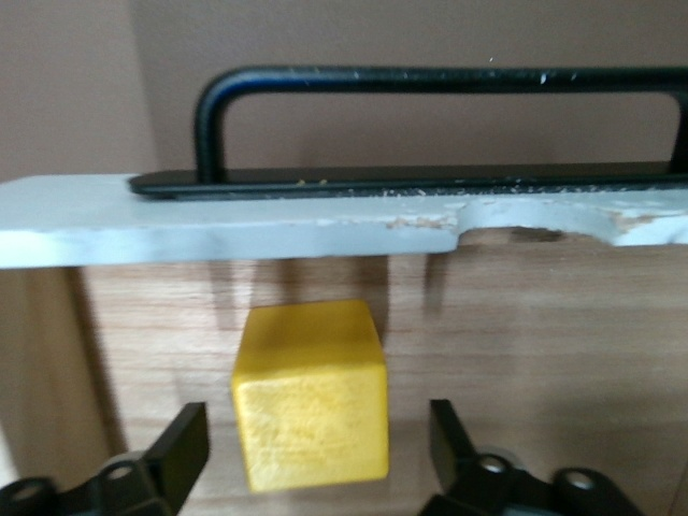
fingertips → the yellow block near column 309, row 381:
3.5 centimeters
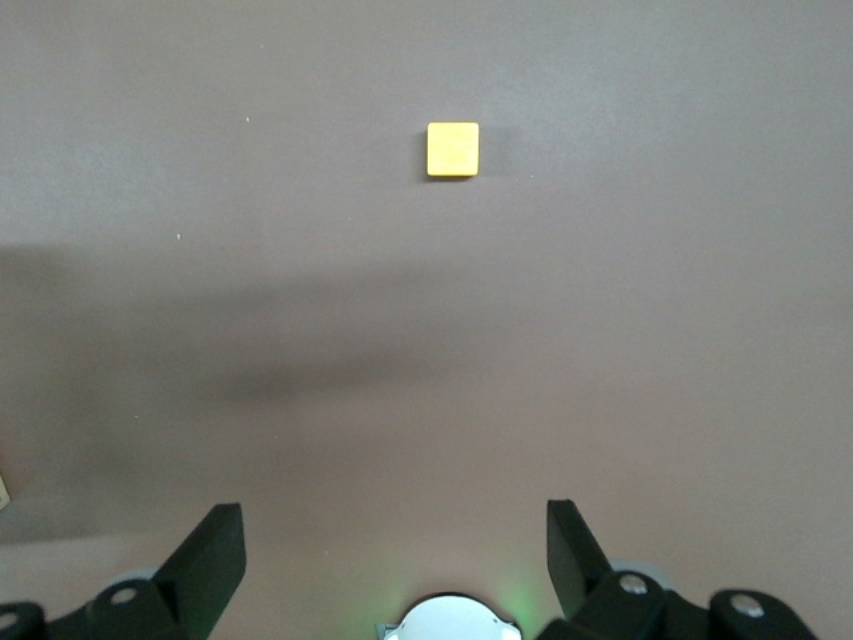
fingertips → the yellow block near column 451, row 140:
41.9 centimeters
